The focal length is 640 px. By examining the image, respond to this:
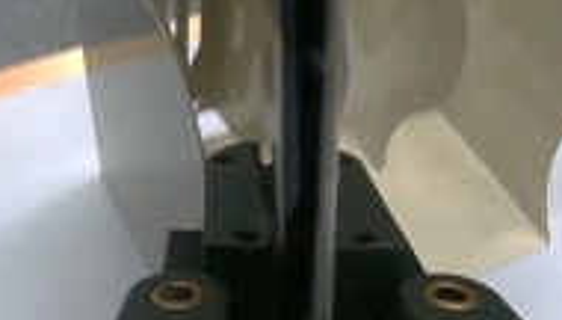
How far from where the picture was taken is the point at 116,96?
262 millimetres

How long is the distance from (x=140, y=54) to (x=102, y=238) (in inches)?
5.82

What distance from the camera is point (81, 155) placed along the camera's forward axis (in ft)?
1.206

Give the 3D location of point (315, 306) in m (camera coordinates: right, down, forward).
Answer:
(0.004, 0.017, 0.074)

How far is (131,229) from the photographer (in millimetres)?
327

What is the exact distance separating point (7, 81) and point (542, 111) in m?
0.321

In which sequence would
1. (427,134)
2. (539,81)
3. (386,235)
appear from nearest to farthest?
(386,235)
(539,81)
(427,134)

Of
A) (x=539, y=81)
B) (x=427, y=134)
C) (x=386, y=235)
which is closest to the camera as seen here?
(x=386, y=235)

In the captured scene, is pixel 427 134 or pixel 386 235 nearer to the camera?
pixel 386 235

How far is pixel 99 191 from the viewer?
1.153 ft

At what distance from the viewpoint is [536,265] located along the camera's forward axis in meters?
0.349

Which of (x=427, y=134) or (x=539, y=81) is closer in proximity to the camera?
(x=539, y=81)

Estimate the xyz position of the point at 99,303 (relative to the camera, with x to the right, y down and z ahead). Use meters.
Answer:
(-0.090, 0.071, 0.307)

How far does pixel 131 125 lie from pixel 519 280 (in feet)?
0.711

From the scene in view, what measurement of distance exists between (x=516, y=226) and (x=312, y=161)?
1.070 feet

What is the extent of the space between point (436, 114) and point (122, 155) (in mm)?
216

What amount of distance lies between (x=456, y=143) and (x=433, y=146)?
0.016m

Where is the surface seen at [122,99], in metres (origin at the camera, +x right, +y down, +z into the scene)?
(-0.063, -0.024, 0.254)

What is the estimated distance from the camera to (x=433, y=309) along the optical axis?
7.3cm

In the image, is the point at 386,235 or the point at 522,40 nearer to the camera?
the point at 386,235

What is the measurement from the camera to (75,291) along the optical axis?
1.014ft

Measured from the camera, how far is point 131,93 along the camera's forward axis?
9.48 inches

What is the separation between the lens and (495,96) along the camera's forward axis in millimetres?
371
